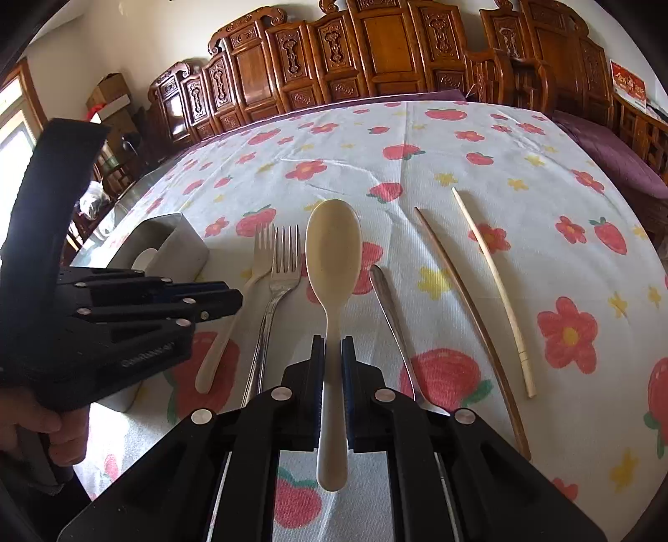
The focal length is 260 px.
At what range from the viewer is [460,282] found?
155 millimetres

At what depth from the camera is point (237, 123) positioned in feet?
3.947

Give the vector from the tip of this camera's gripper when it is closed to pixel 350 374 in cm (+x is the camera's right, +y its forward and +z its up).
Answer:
(0.6, -3.6, 0.1)

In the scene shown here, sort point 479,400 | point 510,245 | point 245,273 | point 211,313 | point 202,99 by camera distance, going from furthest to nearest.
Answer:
point 202,99
point 245,273
point 510,245
point 211,313
point 479,400

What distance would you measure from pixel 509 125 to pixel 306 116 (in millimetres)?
441

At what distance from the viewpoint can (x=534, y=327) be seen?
0.404 feet

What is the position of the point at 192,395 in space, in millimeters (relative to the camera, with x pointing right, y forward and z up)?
(-103, 156, -84)

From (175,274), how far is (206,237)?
8.5 cm

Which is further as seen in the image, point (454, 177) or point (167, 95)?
point (167, 95)

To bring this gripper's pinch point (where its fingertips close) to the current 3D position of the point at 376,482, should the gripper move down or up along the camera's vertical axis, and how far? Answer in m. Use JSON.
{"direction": "down", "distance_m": 0.066}

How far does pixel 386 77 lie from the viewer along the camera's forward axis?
848 millimetres

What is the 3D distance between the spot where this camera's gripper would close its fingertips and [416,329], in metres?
0.053

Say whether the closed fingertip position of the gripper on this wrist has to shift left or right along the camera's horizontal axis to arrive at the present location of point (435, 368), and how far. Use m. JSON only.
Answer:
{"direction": "right", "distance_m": 0.057}

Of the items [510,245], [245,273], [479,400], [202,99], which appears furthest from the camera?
[202,99]

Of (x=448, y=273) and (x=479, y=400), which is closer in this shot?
(x=479, y=400)

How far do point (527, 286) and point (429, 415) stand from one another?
0.430 feet

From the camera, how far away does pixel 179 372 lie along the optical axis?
0.562 ft

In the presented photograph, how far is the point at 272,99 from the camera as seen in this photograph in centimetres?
106.1

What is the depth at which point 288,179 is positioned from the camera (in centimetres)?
31.1

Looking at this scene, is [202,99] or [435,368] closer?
[435,368]

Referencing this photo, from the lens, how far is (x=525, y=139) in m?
0.259

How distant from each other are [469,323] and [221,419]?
141 millimetres

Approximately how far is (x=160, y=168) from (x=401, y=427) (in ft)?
3.529

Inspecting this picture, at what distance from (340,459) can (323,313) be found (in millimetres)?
102

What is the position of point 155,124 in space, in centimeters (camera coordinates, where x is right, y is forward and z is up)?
(-133.0, 131.6, 118.6)

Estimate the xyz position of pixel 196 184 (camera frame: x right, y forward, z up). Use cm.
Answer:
(-26.7, 42.7, 19.0)

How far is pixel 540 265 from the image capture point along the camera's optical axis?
0.146 metres
